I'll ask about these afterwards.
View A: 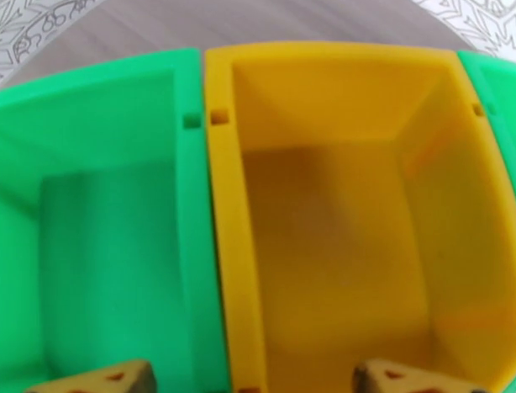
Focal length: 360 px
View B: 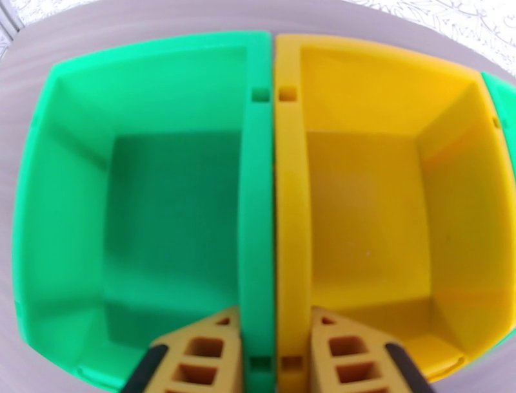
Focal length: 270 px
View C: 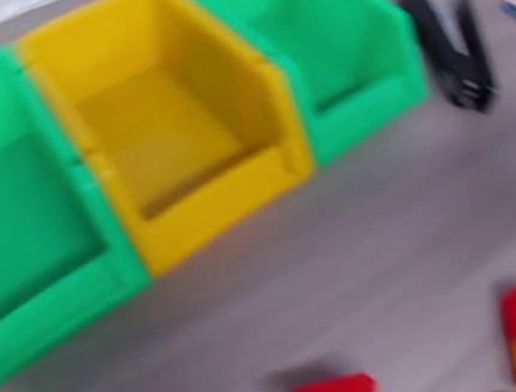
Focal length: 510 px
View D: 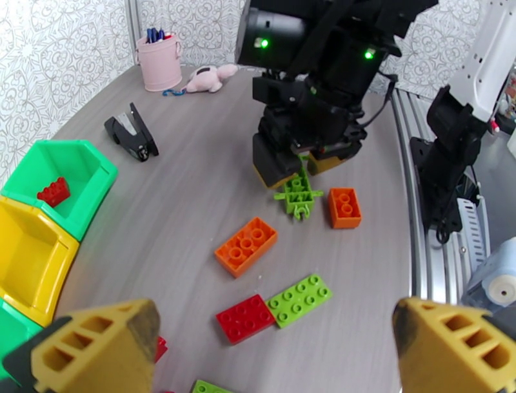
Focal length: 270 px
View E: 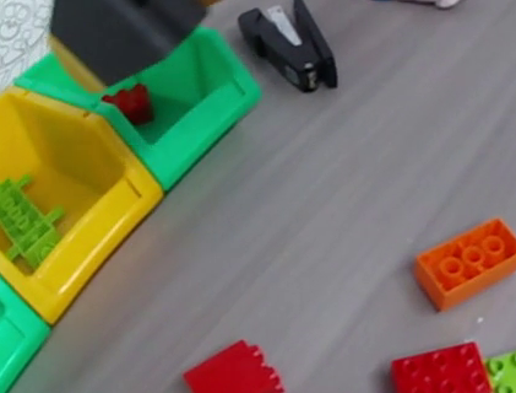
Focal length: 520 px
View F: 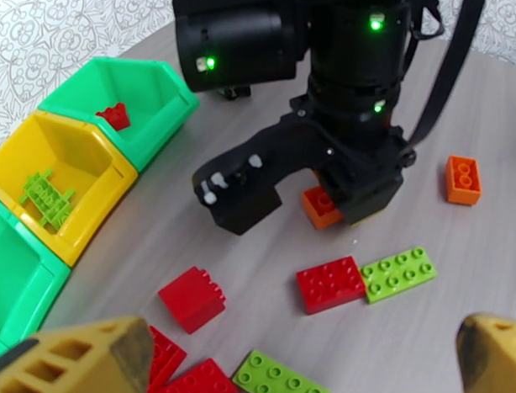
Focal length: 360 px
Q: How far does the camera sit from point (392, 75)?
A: 6.9in
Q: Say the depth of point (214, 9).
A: 5.9in
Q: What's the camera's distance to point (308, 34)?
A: 6.8in
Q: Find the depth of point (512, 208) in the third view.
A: 13.6in
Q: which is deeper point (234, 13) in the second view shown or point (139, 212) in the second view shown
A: point (234, 13) in the second view shown
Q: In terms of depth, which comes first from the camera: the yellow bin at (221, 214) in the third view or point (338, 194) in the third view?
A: the yellow bin at (221, 214) in the third view
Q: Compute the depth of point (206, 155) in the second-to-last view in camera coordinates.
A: 16.2in
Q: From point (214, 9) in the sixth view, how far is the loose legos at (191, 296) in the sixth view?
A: 7.8in
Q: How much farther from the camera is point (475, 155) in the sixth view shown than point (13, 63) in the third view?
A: 2.5in
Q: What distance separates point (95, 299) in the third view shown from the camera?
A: 9.9in
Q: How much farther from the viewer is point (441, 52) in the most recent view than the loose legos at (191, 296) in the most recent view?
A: 9.2in
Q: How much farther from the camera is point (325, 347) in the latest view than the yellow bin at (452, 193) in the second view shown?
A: 4.3in
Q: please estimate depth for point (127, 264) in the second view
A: 5.7in
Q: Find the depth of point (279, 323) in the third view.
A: 11.4in
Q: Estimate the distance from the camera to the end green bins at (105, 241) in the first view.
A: 7.0in
